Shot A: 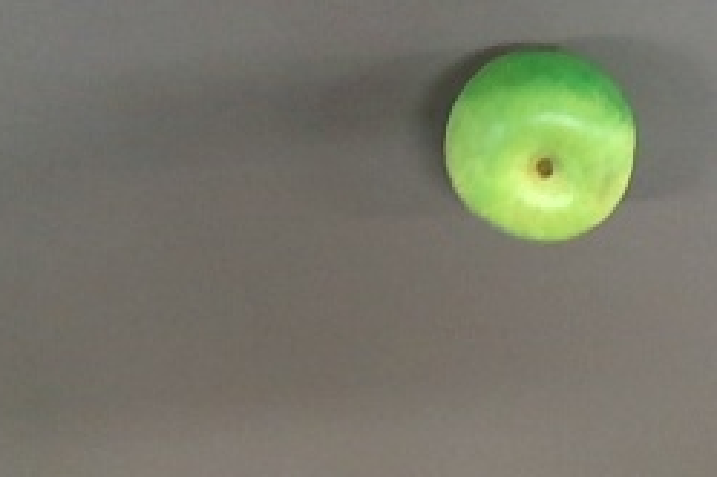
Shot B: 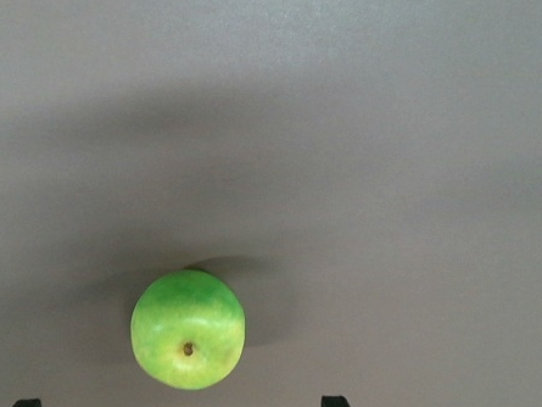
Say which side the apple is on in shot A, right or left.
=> right
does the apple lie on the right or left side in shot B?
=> left
